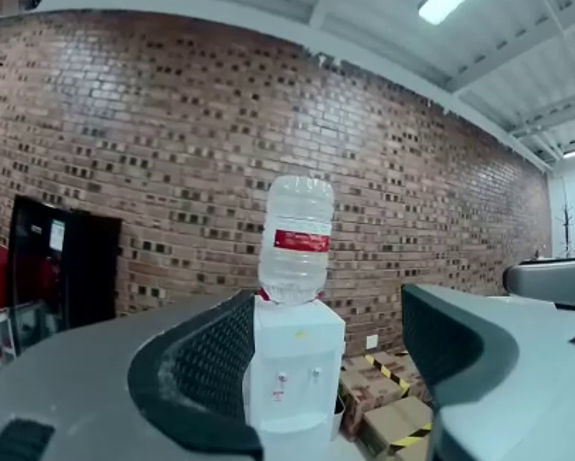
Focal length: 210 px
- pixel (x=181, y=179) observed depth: 1123 millimeters
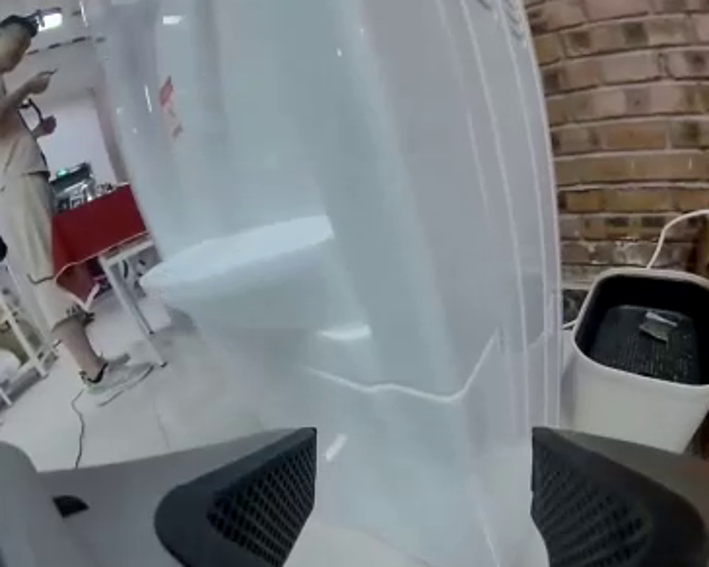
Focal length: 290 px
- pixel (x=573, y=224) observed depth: 512 millimeters
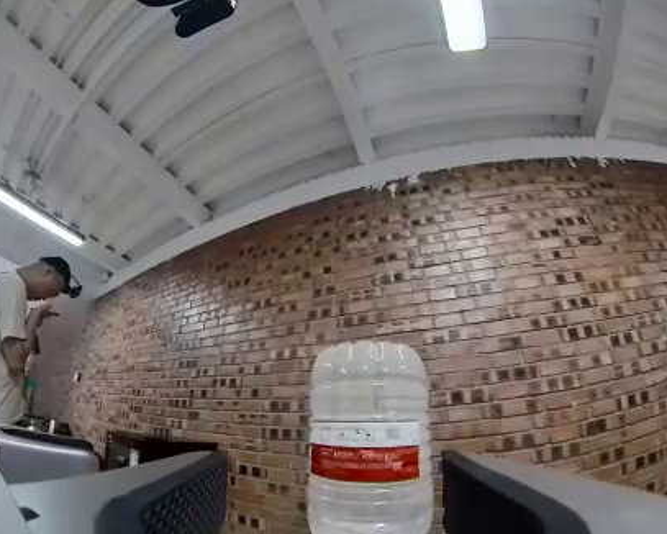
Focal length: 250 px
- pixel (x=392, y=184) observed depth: 1481 millimeters
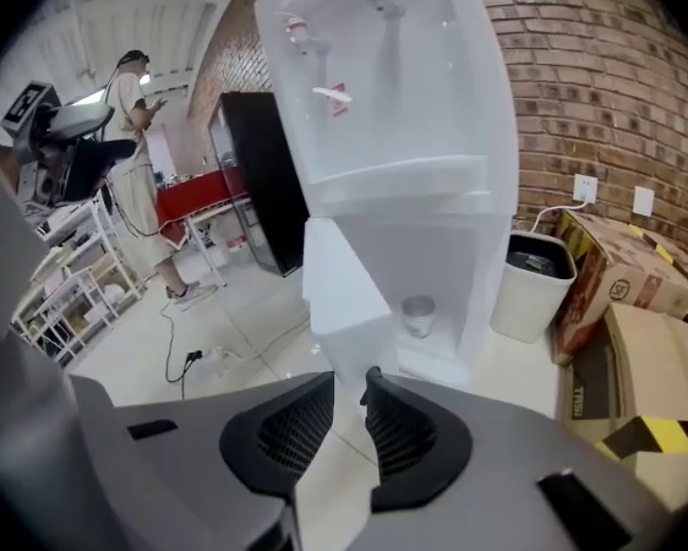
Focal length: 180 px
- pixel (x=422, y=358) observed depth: 394 millimeters
